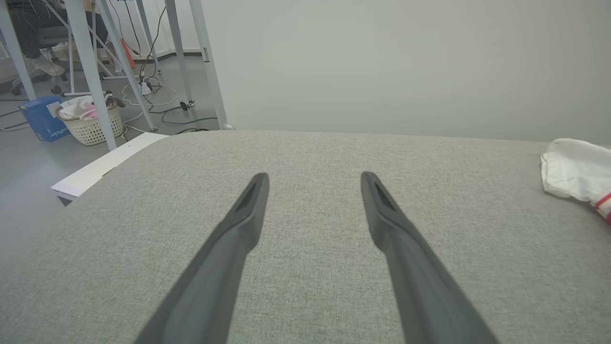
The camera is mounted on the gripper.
The range from the camera to the tabletop at pixel (310, 287) is 17.9 cm.
The distance between the lens and the point at (160, 28) is 242.5 cm.
From where the picture was taken, the point at (161, 280) is about 18.7 cm away.
From where the picture was taken, the point at (305, 129) is about 65.8 cm away.
In this image, the depth of the pale laundry basket at pixel (91, 127) is roughly 104.2 cm.
The point at (541, 221) sits 22.0 cm from the camera.
Along the camera's viewing axis, the point at (70, 325) is 16.1 cm out.
